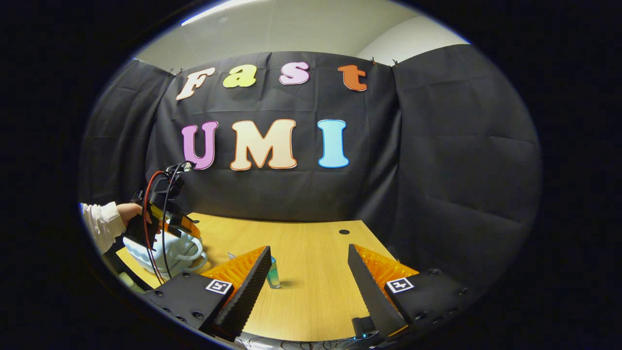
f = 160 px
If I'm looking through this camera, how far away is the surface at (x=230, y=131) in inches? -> 30.6 inches
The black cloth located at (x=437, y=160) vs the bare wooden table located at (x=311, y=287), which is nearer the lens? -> the bare wooden table
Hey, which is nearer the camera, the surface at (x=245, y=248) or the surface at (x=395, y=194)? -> the surface at (x=245, y=248)
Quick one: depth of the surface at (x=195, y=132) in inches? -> 29.0 inches
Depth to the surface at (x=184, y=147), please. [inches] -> 29.7 inches
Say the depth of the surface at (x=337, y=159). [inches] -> 34.5 inches
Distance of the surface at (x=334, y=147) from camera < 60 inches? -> yes
